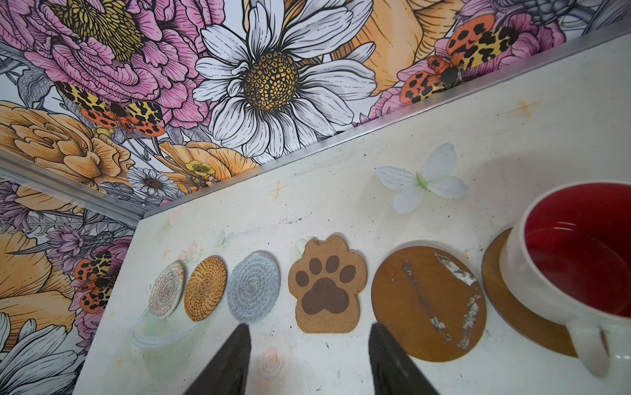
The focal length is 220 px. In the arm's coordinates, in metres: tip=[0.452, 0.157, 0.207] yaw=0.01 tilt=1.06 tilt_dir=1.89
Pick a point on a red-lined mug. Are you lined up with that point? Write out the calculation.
Red-lined mug: pixel (566, 251)
Where the gripper would land, going straight down: (393, 339)
Gap right in the picture ≈ 0.166 m
Gap up in the picture ≈ 0.063 m
Picture right, in the arm's axes = (cos(yaw), sin(yaw)) = (cos(0.01), sin(0.01)) = (1.000, 0.010)
Picture up, in the arm's axes = (-sin(yaw), cos(yaw)) = (-0.010, 1.000)
Move = gap right × picture right + gap up × picture up = 0.166 × (1.000, 0.010) + 0.063 × (-0.010, 1.000) = (0.165, 0.065) m
New position = tip + move = (0.452, 0.157) + (0.165, 0.065) = (0.617, 0.222) m
Length of the move = √(0.165² + 0.065²) = 0.177 m
Lined up (within 0.02 m)? 0.177 ≥ 0.02, so no
